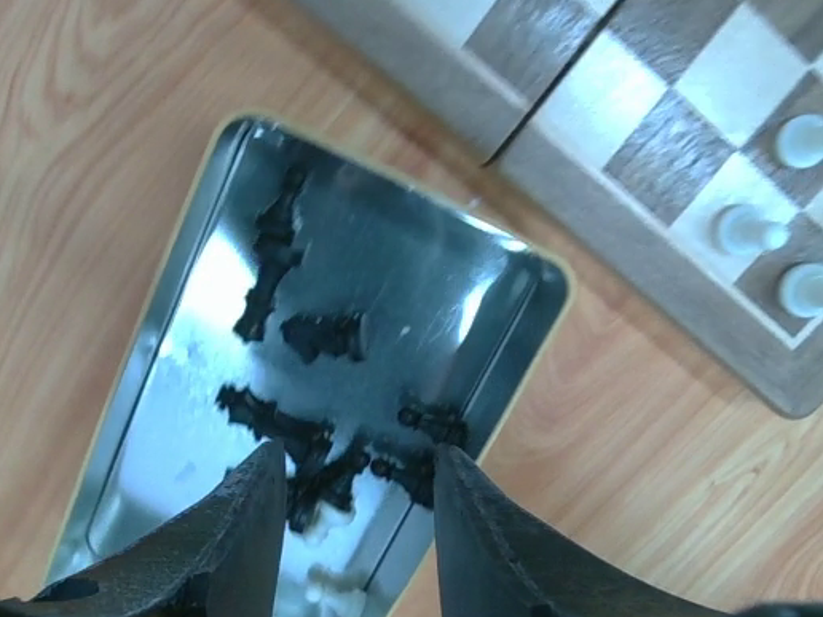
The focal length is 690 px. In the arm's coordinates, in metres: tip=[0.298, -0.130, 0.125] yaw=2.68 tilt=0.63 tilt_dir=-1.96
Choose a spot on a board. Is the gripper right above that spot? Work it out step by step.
Board: pixel (708, 62)
Where the gripper would land: (374, 349)
Gap right in the picture ≈ 0.099 m
Gap up in the picture ≈ 0.096 m
Picture right, in the arm's axes = (cos(yaw), sin(yaw)) = (cos(2.68), sin(2.68)) = (-0.895, 0.445)
Picture up, in the arm's axes = (-sin(yaw), cos(yaw)) = (-0.445, -0.895)
Move = gap right · picture right + gap up · picture up = 0.099 · (-0.895, 0.445) + 0.096 · (-0.445, -0.895) = (-0.131, -0.042) m
Target = tip + move = (0.298, -0.130) + (-0.131, -0.042) = (0.167, -0.172) m
Length of the move = √((-0.131)² + (-0.042)²) = 0.138 m
Lined up (within 0.02 m)? 0.138 ≥ 0.02, so no
